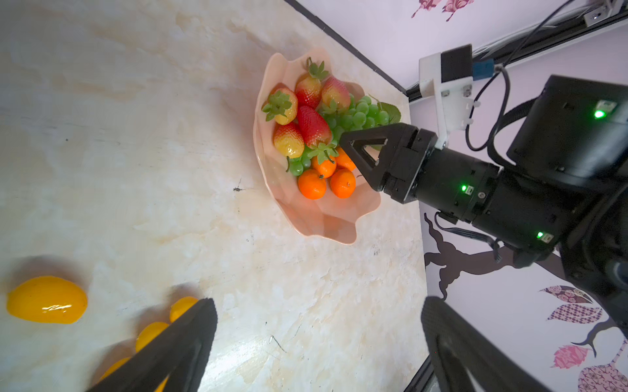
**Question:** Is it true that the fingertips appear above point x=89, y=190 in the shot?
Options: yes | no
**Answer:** no

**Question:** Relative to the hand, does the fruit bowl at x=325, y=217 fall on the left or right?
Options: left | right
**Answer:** right

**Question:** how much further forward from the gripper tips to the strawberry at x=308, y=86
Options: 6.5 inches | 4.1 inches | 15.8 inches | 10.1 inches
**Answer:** 10.1 inches

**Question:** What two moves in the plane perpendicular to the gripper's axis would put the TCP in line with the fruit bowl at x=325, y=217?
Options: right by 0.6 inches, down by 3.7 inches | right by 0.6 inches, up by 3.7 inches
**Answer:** right by 0.6 inches, down by 3.7 inches

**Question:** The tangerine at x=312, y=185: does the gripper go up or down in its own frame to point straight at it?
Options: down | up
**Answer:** down

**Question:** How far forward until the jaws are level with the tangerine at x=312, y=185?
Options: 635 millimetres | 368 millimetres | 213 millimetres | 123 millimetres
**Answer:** 213 millimetres

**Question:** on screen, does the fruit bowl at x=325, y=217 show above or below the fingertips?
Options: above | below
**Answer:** above

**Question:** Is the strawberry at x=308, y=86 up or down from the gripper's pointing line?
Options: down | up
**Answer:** up

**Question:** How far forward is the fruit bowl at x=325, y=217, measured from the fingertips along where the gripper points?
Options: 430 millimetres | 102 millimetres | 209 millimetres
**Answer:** 209 millimetres

